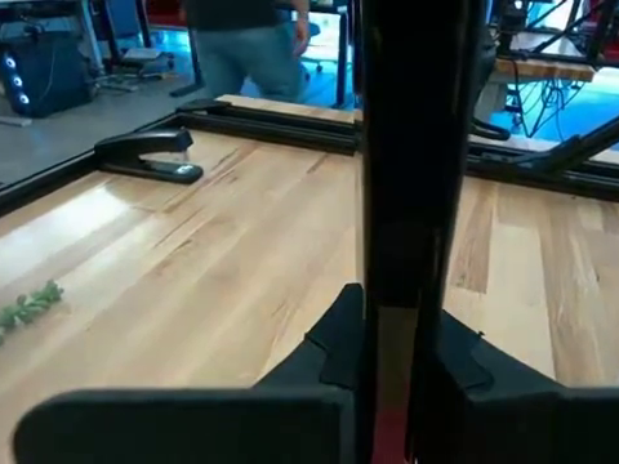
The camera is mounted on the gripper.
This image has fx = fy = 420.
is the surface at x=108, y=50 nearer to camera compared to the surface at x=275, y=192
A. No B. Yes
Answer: A
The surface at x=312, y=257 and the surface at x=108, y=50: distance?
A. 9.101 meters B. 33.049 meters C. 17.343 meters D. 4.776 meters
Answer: D
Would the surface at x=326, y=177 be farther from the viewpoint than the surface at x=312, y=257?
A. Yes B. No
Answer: A
